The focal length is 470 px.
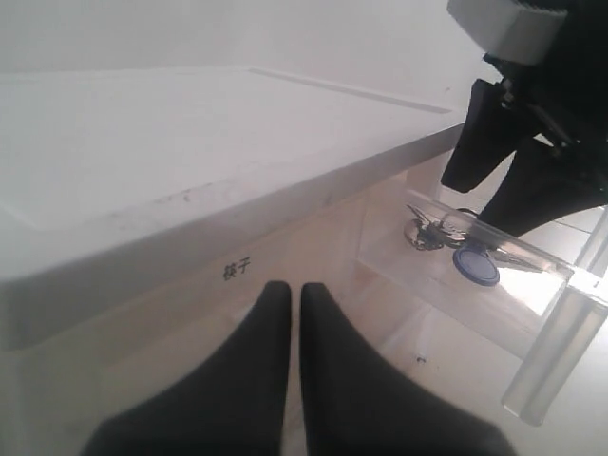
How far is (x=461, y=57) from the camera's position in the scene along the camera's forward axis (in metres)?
1.129

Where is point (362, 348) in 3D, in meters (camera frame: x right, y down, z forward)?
(0.011, 0.025, 0.083)

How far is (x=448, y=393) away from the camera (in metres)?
0.390

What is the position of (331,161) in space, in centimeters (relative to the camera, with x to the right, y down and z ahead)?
(1.1, -1.7, 17.4)

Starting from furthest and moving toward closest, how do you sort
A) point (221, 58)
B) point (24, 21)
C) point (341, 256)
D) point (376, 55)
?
point (376, 55), point (221, 58), point (24, 21), point (341, 256)

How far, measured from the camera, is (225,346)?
3.20 inches

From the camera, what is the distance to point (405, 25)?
2.965 feet

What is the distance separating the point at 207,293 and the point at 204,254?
26mm

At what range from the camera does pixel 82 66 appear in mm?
480

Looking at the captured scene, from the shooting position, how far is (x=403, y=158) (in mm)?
207

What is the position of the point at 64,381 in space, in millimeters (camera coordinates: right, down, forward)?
(-60, 44, 120)

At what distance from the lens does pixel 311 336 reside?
0.088 m

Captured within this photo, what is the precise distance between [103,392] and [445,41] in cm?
107.7

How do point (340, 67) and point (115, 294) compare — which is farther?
point (340, 67)

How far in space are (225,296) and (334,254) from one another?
0.222ft

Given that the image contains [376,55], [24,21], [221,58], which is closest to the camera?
[24,21]

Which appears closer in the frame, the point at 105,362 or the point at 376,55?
the point at 105,362

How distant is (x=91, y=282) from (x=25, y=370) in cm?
2.8

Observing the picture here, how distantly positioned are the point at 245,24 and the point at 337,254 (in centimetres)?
48.6

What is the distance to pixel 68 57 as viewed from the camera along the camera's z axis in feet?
1.535

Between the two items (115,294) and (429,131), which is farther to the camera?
(429,131)

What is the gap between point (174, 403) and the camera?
0.063 m
